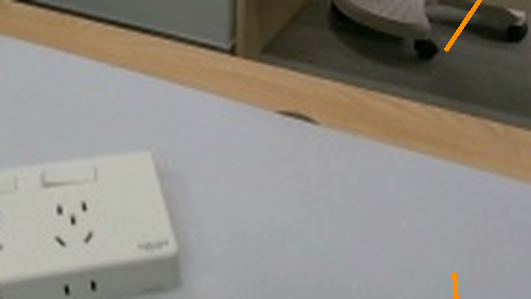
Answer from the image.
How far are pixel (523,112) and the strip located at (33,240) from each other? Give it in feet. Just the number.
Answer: 5.3
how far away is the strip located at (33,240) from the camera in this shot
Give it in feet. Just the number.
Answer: 1.0
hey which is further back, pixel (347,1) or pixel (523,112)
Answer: pixel (347,1)
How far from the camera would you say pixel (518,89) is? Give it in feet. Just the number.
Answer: 5.9
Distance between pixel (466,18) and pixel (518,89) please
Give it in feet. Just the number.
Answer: 1.5
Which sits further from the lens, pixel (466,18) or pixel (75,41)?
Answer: pixel (466,18)
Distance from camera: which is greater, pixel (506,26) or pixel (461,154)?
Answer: pixel (506,26)
